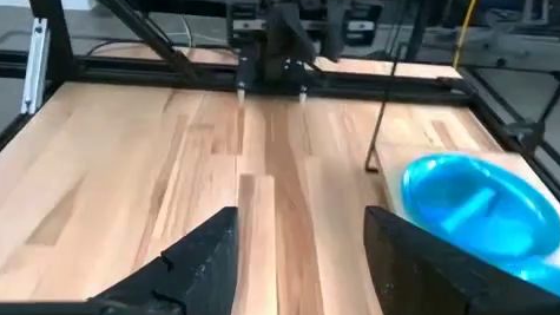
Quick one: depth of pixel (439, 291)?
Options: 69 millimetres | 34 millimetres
69 millimetres
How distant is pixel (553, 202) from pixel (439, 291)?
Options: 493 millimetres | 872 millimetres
493 millimetres
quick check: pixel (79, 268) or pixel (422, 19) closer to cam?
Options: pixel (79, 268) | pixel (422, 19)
pixel (79, 268)
